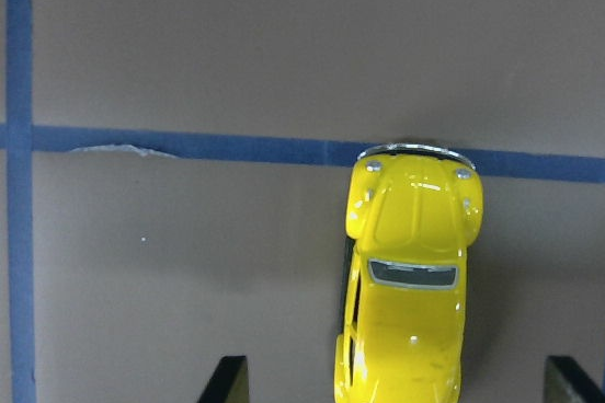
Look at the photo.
Prompt: Tell me how far the end effector's fingertips are from the yellow beetle car. Report lengths in cm. A rough figure will do.
Response: roughly 2 cm

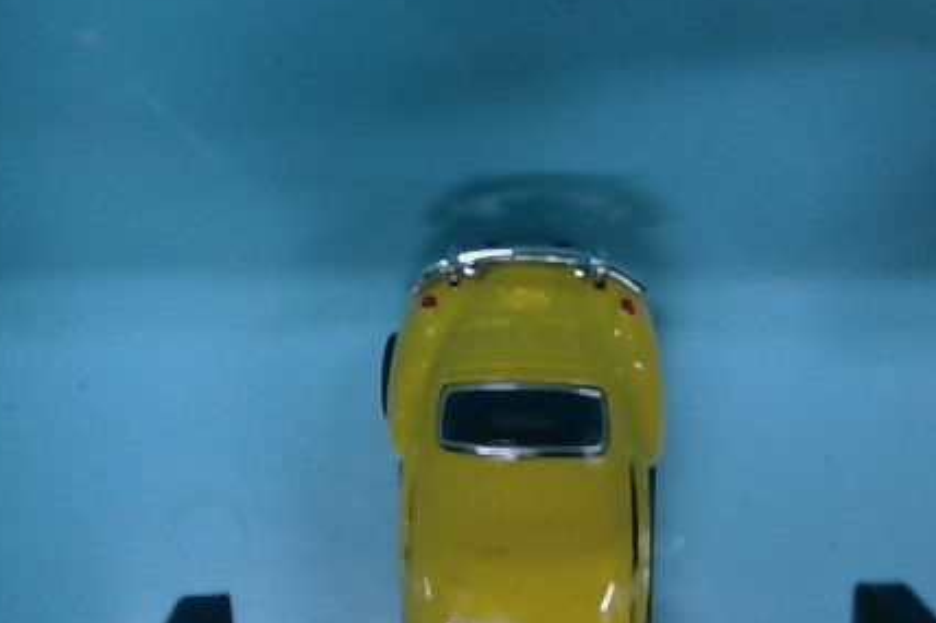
Prompt: Tell me how far the end effector's fingertips are from the yellow beetle car located at column 528, row 551. Report lengths in cm. A rough figure will do.
Response: roughly 1 cm

